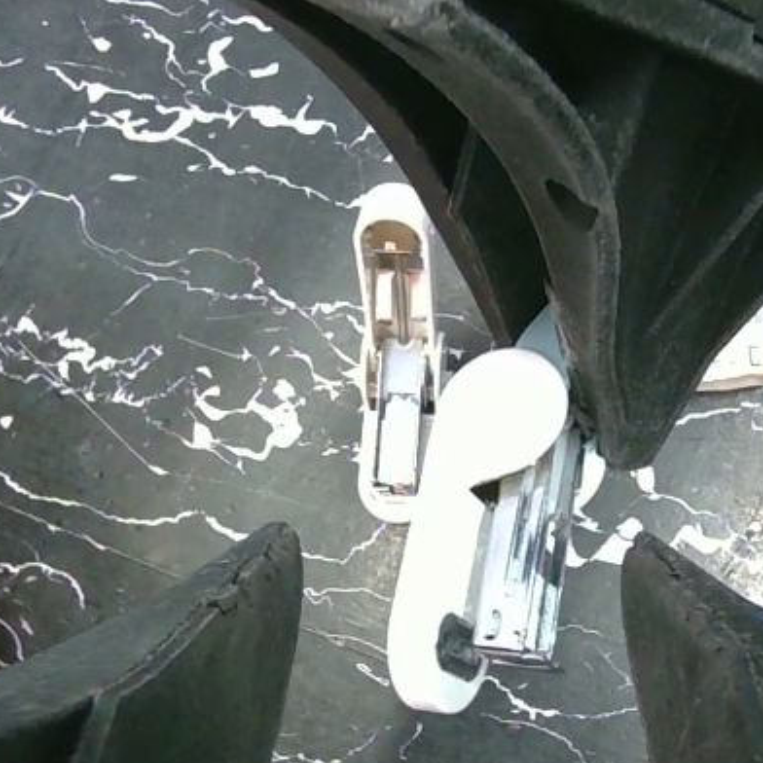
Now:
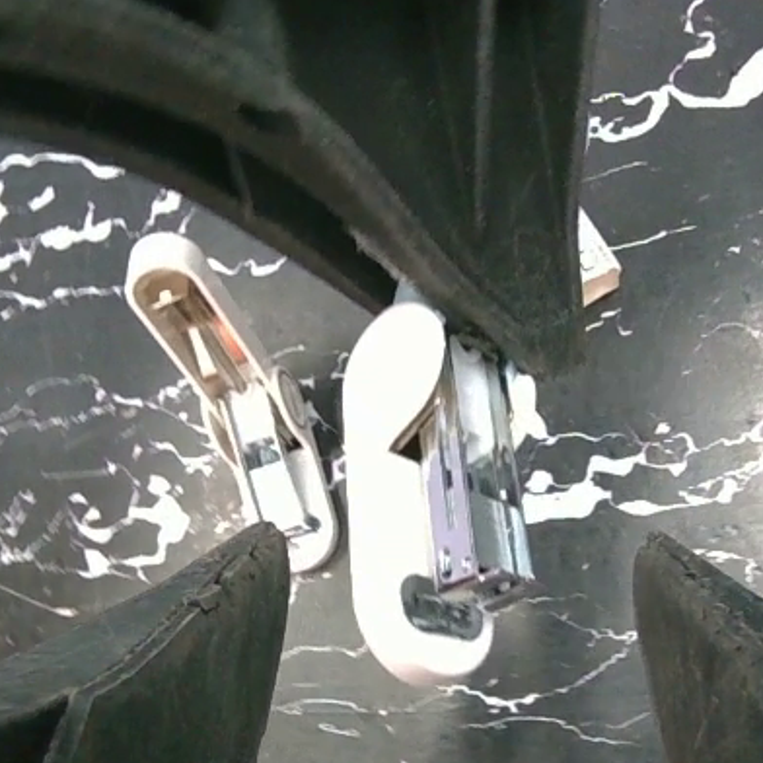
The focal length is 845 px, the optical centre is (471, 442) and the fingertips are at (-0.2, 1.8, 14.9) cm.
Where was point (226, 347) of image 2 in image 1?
[410, 302]
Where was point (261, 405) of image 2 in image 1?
[416, 363]
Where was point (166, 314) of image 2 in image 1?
[373, 256]
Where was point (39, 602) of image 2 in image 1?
[136, 451]
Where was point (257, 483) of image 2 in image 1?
[384, 432]
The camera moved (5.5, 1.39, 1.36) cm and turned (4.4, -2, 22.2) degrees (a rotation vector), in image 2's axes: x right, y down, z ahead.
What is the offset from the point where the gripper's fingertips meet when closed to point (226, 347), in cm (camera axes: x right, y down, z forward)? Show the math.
Same point in image 1: (410, 302)
Lens distortion: small
Corrected for the turn = (410, 302) rotated by (-4.4, 2, -22.2) degrees = (404, 394)
Parallax in x = 404 - 226 = 178 px
Pixels from centre = 404 - 471 = -67 px
Depth = (focal length * move right - pixels from centre * move ahead) / parallax = (845 * 5.5 - (-67) * 1.36) / 178 = (4647.5 - (-91.12)) / 178 = 4738.62 / 178 = 26.6 cm
Right of the camera = (x - centre x) * depth / focal length = (226 - 471) * 26.6 / 845 = -7.7 cm
Down from the camera = (y - centre y) * depth / focal length = (347 - 442) * 26.6 / 845 = -3.0 cm
Offset = (right, down, depth) - fingertips = (-7.7, -3.0, 26.6) - (-0.2, 1.8, 14.9) = (-7.5, -4.8, 11.7) cm
Between the fingers? no
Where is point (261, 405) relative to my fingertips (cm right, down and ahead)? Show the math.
Same point in image 1: (416, 363)
Lens distortion: small
Corrected for the turn = (416, 363) rotated by (-4.4, 2, -22.2) degrees = (432, 447)
Parallax in x = 432 - 261 = 171 px
Pixels from centre = 432 - 471 = -39 px
Depth = (focal length * move right - pixels from centre * move ahead) / parallax = (845 * 5.5 - (-39) * 1.36) / 171 = (4647.5 - (-53.04)) / 171 = 4700.54 / 171 = 27.5 cm
Right of the camera = (x - centre x) * depth / focal length = (261 - 471) * 27.5 / 845 = -6.8 cm
Down from the camera = (y - centre y) * depth / focal length = (405 - 442) * 27.5 / 845 = -1.2 cm
Offset = (right, down, depth) - fingertips = (-6.8, -1.2, 27.5) - (-0.2, 1.8, 14.9) = (-6.6, -3.0, 12.6) cm
Between the fingers? no
